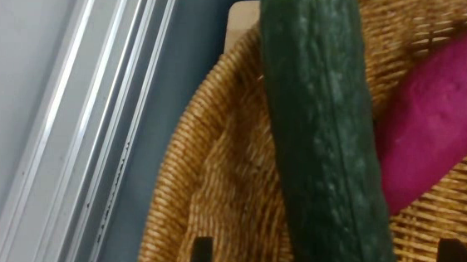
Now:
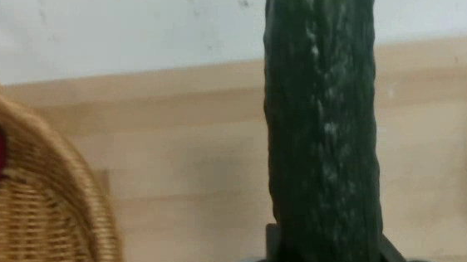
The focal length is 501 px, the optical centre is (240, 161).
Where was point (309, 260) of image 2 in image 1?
moved
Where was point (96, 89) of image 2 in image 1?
out of view
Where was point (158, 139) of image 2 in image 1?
out of view
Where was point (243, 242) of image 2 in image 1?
out of view
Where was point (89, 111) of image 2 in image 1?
out of view
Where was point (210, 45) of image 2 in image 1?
out of view
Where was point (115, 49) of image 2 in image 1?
out of view
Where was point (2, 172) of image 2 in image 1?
out of view
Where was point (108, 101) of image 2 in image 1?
out of view
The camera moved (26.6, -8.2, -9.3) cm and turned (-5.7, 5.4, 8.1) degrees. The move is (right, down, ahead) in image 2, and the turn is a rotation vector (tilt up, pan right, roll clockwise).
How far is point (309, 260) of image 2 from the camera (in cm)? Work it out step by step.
Same point in image 1: it moved, so can't triangulate
Depth: about 13.5 cm
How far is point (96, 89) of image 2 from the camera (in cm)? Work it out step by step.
Same point in image 1: out of view, so can't triangulate
Depth: about 36.8 cm
